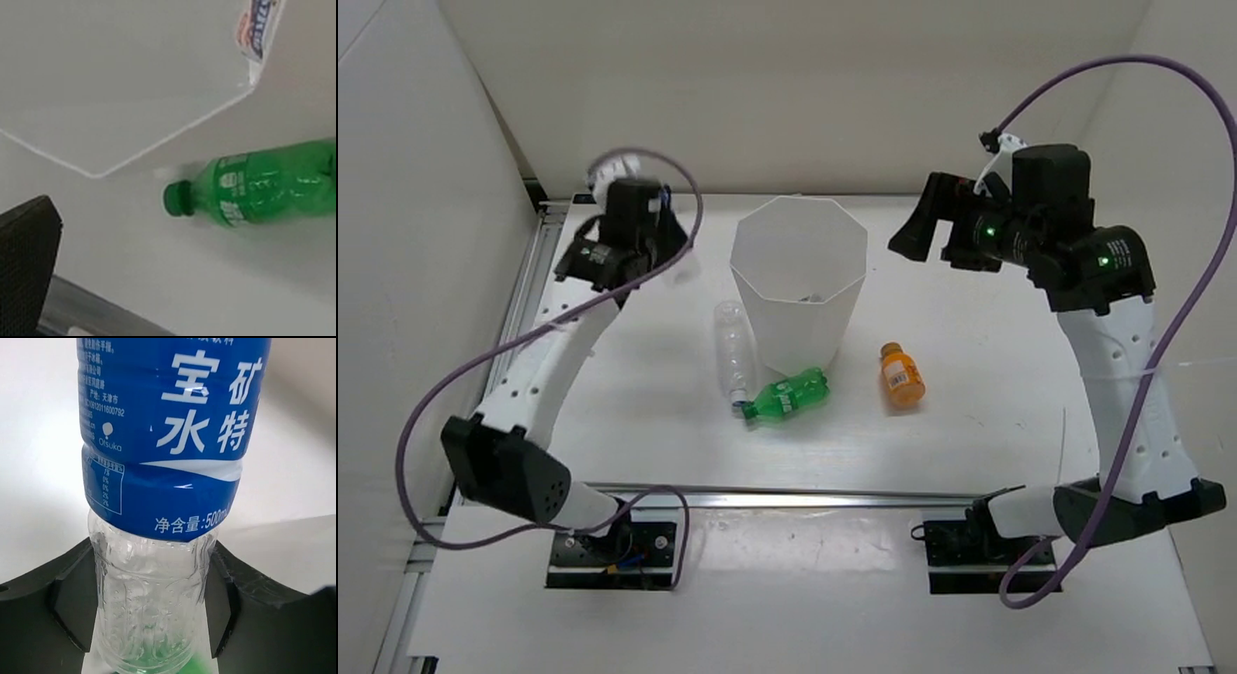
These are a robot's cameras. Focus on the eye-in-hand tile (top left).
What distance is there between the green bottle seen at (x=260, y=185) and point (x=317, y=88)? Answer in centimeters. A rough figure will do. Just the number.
20

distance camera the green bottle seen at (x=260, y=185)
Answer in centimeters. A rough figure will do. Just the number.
50

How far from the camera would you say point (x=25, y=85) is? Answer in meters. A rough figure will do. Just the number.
0.36

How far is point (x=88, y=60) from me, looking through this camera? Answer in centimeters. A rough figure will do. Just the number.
39

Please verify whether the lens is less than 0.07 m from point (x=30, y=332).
nope

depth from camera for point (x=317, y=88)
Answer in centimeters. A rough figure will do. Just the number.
31

